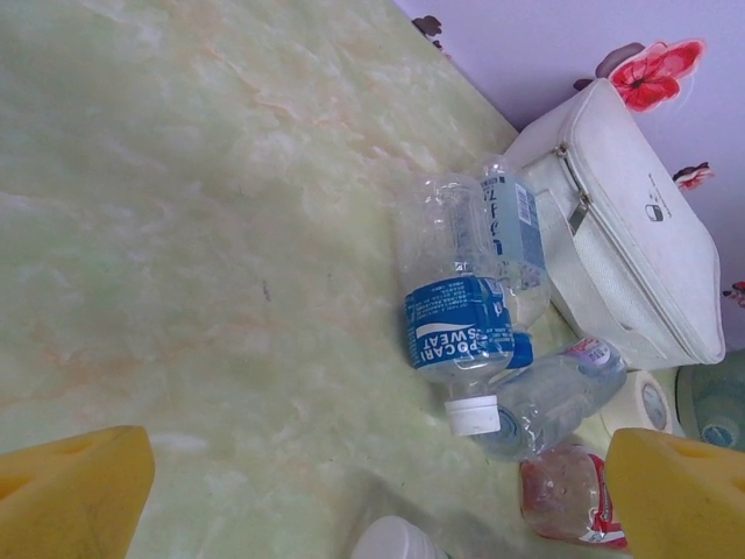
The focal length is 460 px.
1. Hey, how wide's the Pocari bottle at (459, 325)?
59 mm
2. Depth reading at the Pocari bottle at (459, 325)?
261 mm
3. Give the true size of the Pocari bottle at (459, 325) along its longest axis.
158 mm
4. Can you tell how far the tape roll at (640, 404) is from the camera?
405 mm
